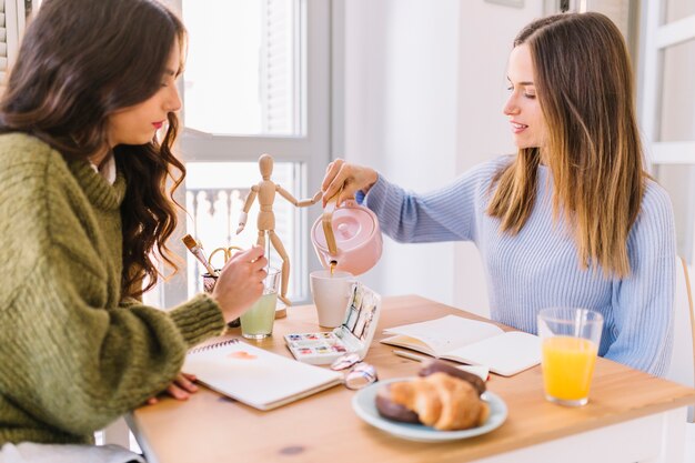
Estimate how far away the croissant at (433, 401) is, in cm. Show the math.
Edges: (390, 383), (486, 419)
Actual span: about 11.8 cm
Span in the image = sqrt((486 - 390)^2 + (419 - 383)^2) = 103 px
Focal length: about 610 px
Depth = focal length * actual span / span in the image = 610 * 11.8 / 103 = 69.9 cm
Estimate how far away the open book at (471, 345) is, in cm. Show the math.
Edges: (397, 326), (537, 364)
Actual span: about 25.3 cm
Span in the image = sqrt((537 - 397)^2 + (364 - 326)^2) = 145 px
Depth = focal length * actual span / span in the image = 610 * 25.3 / 145 = 106.4 cm
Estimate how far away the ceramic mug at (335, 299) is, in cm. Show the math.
Edges: (328, 271), (328, 328)
Actual span: about 11.1 cm
Span in the image = 328 - 271 = 57 px
Depth = focal length * actual span / span in the image = 610 * 11.1 / 57 = 118.8 cm
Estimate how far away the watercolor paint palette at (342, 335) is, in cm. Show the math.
Edges: (296, 360), (380, 295)
Actual span: about 18.1 cm
Span in the image = sqrt((380 - 296)^2 + (360 - 295)^2) = 106 px
Depth = focal length * actual span / span in the image = 610 * 18.1 / 106 = 104.2 cm
